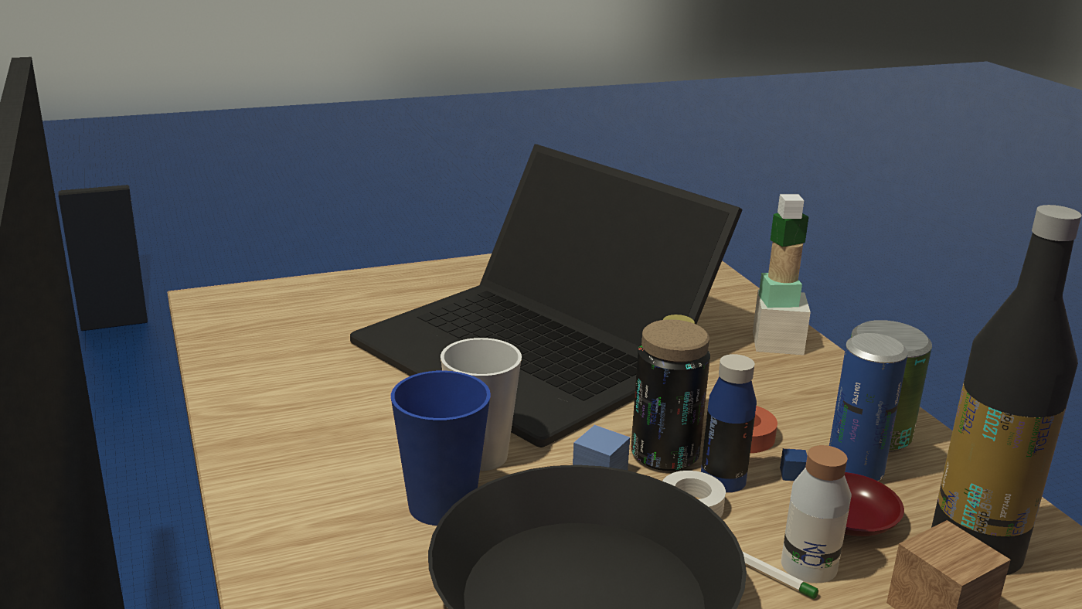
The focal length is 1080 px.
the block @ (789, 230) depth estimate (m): 1.178
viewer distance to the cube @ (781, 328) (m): 1.214
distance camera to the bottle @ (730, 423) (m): 0.943
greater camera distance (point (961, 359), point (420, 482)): point (961, 359)
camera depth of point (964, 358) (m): 2.941
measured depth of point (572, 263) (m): 1.266
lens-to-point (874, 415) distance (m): 0.955
